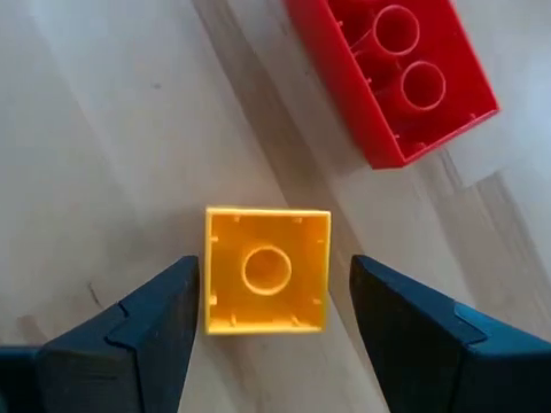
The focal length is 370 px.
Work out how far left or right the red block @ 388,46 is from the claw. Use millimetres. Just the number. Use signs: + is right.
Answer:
+28
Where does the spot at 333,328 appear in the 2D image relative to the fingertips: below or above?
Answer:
Below.
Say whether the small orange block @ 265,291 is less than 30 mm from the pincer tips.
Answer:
Yes.
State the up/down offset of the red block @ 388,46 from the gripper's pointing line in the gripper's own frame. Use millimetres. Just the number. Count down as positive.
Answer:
-61
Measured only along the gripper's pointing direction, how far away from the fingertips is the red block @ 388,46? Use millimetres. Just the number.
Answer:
13
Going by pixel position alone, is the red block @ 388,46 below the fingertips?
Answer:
No.
